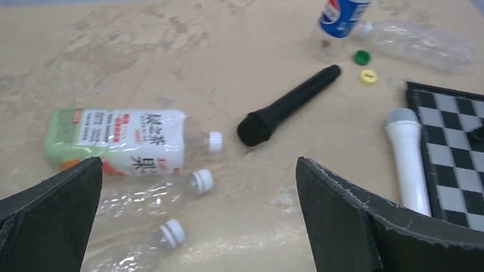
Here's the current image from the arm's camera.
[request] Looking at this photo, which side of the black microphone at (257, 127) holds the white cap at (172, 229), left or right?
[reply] left
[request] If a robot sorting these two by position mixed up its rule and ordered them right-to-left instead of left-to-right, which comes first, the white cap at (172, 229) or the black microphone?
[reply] the black microphone
